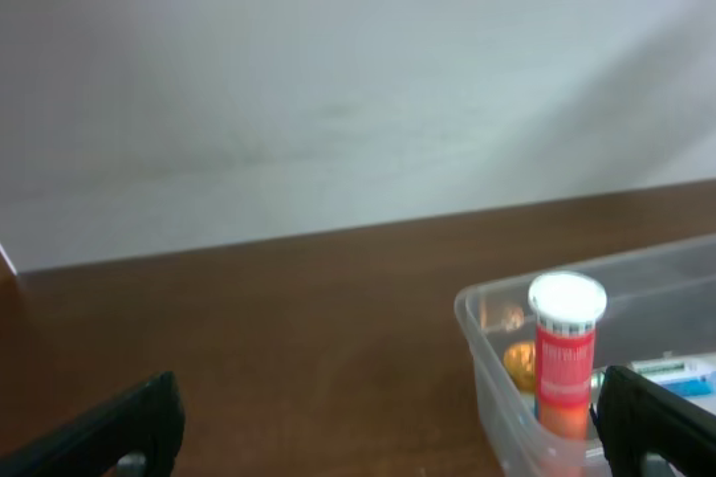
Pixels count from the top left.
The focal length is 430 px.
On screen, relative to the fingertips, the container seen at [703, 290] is higher.
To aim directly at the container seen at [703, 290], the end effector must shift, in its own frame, down.
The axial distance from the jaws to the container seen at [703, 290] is 0.21 m.
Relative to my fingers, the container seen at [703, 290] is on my right.
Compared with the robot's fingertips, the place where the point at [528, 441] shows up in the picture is lower.
